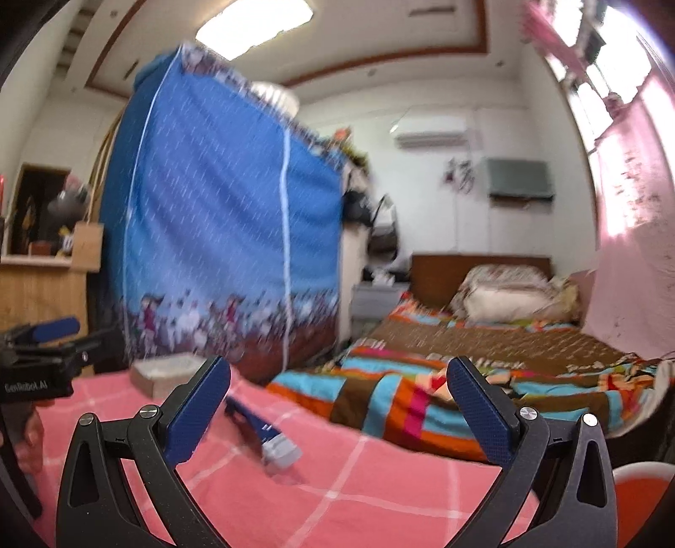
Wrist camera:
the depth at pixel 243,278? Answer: 1.015 m.
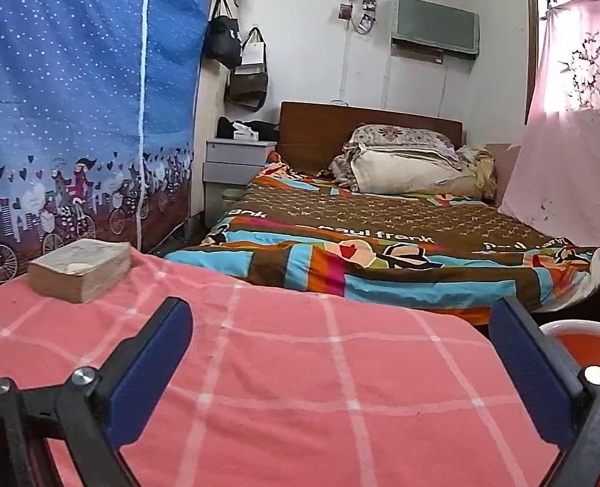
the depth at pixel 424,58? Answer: 2.331 m.
